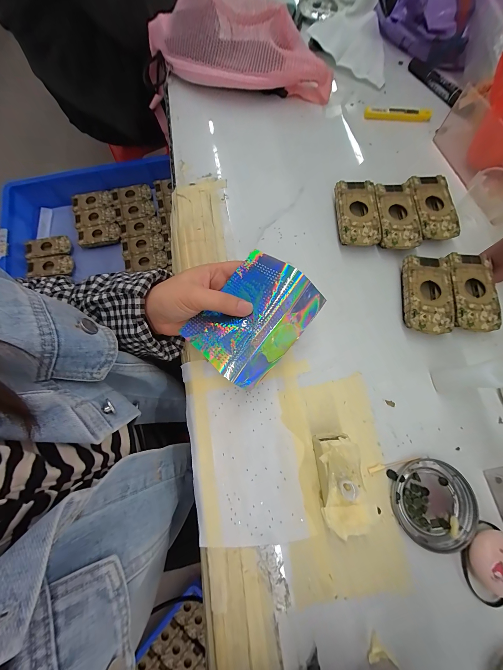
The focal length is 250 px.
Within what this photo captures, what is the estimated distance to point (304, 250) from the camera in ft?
1.108

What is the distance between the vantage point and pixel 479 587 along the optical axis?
0.756ft

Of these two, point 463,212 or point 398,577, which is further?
point 463,212

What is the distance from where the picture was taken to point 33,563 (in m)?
0.123

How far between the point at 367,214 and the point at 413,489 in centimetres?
32.2

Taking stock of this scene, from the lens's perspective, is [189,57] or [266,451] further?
[189,57]

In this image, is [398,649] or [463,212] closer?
[398,649]

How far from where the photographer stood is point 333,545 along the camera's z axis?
0.239m

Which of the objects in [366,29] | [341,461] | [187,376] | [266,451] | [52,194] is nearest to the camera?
[341,461]

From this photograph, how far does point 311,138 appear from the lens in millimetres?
425

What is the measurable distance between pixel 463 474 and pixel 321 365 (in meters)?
0.176

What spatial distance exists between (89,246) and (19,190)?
204 mm

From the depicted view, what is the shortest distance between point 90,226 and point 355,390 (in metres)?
0.689

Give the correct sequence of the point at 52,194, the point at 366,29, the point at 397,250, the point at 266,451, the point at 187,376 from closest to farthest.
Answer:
the point at 266,451 → the point at 187,376 → the point at 397,250 → the point at 366,29 → the point at 52,194

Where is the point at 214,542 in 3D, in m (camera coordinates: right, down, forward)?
(-0.036, 0.203, 0.241)

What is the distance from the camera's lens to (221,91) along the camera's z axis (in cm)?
40.2

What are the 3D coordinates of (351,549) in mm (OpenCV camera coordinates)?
(97, 208, 238)

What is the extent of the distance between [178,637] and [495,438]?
112.4 centimetres

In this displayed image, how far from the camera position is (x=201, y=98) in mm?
407

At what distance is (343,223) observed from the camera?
1.045 feet

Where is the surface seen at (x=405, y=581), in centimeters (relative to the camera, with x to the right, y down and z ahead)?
(14.5, 23.2, 23.1)

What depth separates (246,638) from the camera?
219 mm

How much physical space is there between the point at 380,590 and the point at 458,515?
0.344 feet
